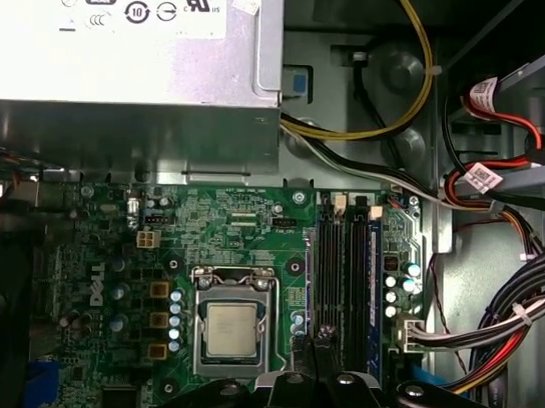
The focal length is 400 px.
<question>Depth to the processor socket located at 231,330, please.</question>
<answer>Around 24.0 centimeters.</answer>
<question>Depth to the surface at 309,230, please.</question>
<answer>Around 24.9 centimeters.</answer>
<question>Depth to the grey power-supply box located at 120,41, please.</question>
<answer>Around 11.1 centimeters.</answer>
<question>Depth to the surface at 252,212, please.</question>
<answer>Around 25.0 centimeters.</answer>
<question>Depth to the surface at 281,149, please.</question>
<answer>Around 26.3 centimeters.</answer>
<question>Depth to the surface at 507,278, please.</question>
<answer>Around 26.0 centimeters.</answer>
